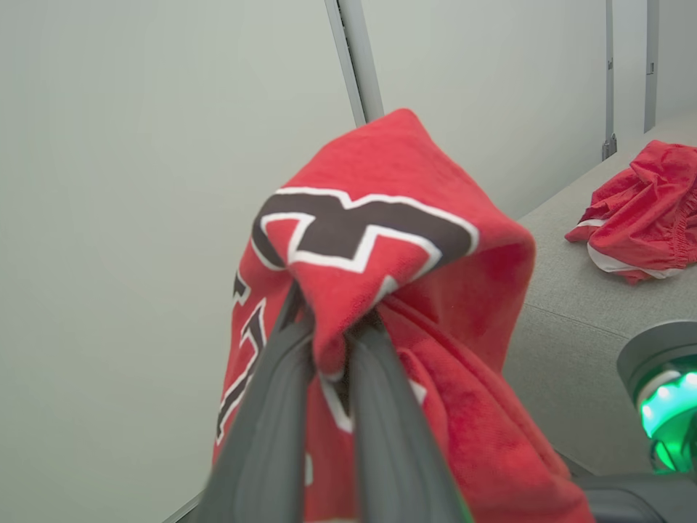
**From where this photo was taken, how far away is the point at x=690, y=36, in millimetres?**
1033 millimetres

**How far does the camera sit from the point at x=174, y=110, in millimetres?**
505 millimetres

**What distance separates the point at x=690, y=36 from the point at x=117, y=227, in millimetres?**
1613 millimetres

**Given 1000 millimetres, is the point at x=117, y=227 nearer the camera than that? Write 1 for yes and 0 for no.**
1

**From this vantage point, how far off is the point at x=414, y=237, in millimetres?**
87 millimetres

